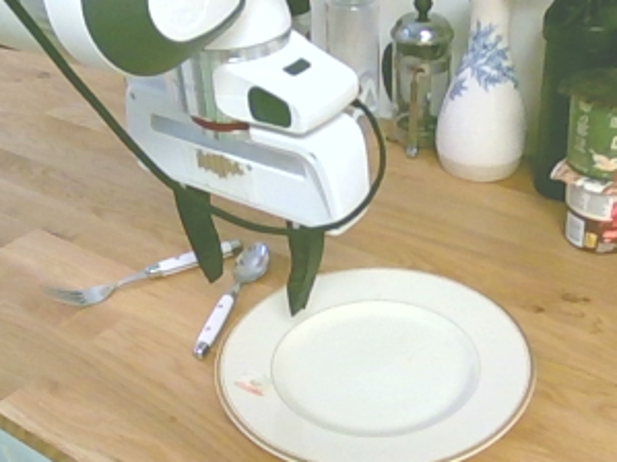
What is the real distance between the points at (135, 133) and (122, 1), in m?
0.227
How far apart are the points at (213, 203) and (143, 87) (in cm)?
10.3
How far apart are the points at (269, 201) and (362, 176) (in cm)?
7.2
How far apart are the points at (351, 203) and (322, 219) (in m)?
0.024
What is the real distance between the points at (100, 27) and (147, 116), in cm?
19.8
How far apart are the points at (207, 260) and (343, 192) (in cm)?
17.8
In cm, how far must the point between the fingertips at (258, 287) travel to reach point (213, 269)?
4.1
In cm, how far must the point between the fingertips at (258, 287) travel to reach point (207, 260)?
4.8
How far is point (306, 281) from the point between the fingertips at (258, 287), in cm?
6.1
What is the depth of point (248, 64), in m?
0.509
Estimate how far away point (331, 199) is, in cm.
54.0
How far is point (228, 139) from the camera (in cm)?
57.0
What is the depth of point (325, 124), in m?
0.525
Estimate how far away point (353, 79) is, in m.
0.531
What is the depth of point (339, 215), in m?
0.548
